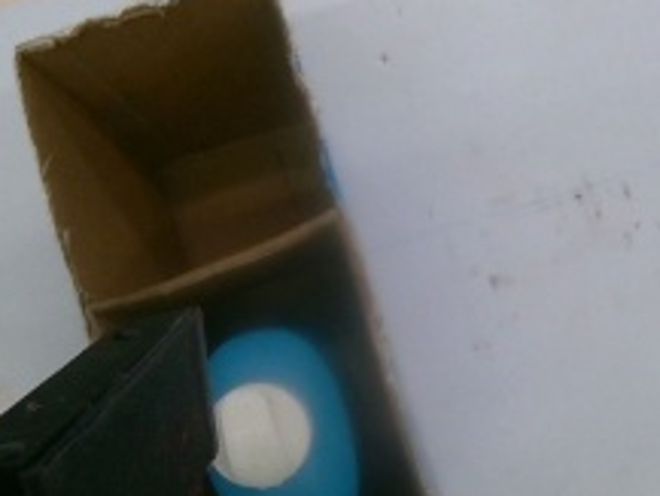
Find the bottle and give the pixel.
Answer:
[284, 433]

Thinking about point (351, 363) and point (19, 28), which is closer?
point (351, 363)

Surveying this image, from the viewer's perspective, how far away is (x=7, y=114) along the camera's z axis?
0.43 m

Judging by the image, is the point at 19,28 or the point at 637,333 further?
the point at 19,28

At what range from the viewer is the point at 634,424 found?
0.37 m

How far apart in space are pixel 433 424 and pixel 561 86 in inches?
8.64

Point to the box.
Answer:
(141, 174)

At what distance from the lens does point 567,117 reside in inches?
15.49

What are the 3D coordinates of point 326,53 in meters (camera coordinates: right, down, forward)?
(0.000, -0.116, 0.411)

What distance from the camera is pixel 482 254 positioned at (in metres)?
0.39

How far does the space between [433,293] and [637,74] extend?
0.615 ft

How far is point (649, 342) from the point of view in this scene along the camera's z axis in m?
0.37

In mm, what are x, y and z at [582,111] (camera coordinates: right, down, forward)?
(155, -85, 393)

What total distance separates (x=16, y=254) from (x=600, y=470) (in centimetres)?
36.8

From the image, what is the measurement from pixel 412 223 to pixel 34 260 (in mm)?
223

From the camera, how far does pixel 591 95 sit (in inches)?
15.51

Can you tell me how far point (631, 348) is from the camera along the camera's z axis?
1.219 feet

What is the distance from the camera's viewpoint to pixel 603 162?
38.8cm

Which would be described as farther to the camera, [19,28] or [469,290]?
[19,28]
